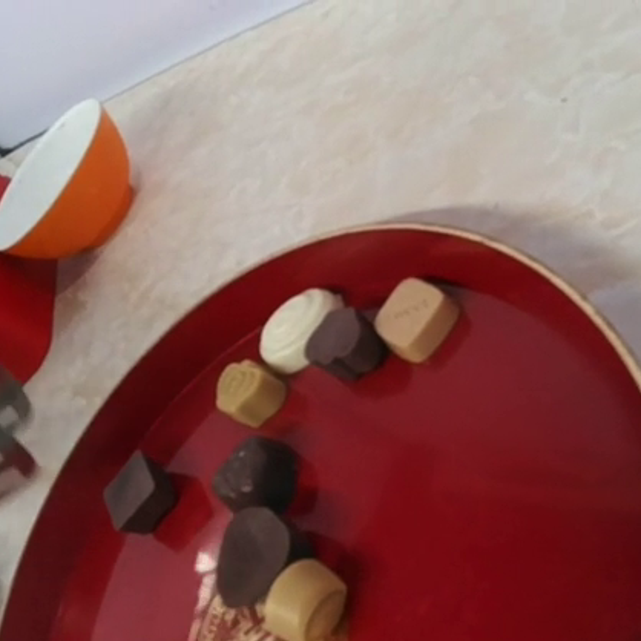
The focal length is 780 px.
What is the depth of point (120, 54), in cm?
63.9
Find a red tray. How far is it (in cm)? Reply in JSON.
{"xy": [497, 502], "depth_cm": 22.2}
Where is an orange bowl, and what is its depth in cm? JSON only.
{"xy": [65, 203], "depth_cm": 44.4}
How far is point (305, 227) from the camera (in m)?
0.355
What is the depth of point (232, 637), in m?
0.262
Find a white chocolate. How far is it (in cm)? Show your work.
Position in the image: (293, 322)
Edges: (272, 367), (319, 288)
Apparent size = √((319 - 272)² + (367 - 288)²) = 92 px
Actual size ≈ 3.5 cm
Depth = focal length · actual size / apparent size = 780 · 3.5 / 92 = 29.7 cm
